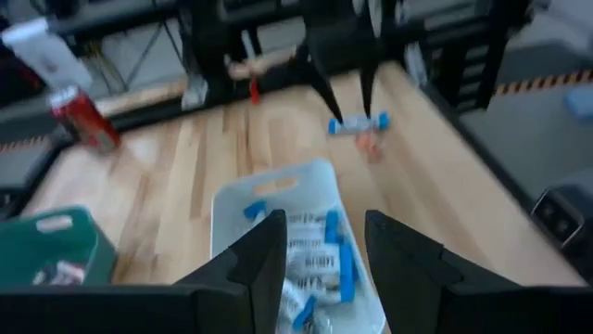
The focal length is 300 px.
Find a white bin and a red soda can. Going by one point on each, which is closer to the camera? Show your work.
White bin: pixel (311, 196), depth ≈ 36.8 cm
Red soda can: pixel (75, 110), depth ≈ 51.7 cm
Depths: 36.8 < 51.7
Closer: white bin
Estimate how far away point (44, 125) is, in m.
2.775
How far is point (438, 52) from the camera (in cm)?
60.8
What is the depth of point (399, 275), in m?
0.077
